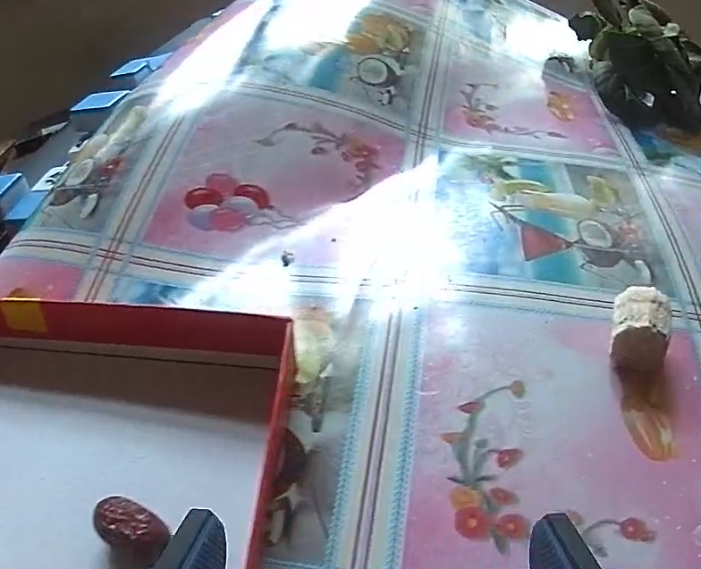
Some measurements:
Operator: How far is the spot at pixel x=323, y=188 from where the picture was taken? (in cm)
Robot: roughly 31.5 cm
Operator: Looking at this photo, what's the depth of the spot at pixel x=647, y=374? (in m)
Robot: roughly 0.210 m
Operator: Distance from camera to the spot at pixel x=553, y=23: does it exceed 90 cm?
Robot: no
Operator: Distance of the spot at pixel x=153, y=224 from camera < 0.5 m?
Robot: yes
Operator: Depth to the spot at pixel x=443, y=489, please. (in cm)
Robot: roughly 17.8 cm
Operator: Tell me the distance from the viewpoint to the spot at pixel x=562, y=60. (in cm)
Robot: roughly 47.2 cm
